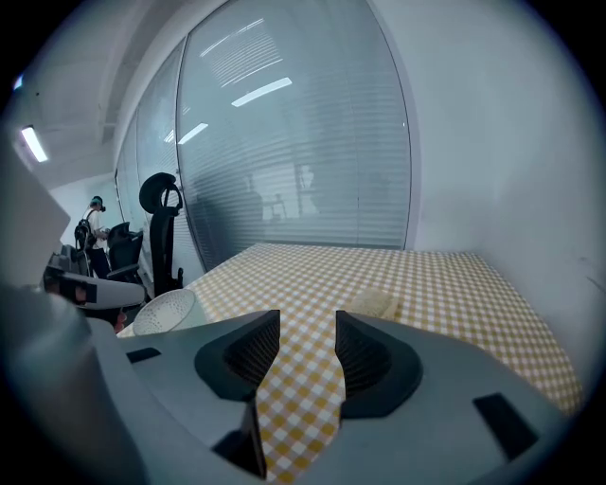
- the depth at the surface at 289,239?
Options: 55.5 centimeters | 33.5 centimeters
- 55.5 centimeters
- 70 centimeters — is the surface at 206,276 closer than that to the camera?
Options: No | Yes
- Yes
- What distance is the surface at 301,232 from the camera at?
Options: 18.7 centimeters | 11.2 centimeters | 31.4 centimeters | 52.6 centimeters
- 52.6 centimeters
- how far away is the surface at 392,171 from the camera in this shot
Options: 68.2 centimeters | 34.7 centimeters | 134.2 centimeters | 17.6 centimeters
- 34.7 centimeters
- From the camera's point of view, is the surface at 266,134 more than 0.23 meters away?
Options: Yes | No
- Yes
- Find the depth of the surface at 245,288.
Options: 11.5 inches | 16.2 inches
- 11.5 inches
